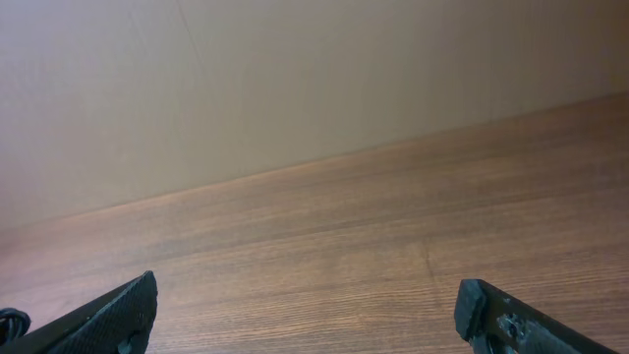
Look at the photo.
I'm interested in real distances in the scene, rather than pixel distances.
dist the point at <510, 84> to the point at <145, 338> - 63.8 centimeters
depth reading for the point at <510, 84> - 54.8 centimeters
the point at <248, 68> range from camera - 56.2 centimeters
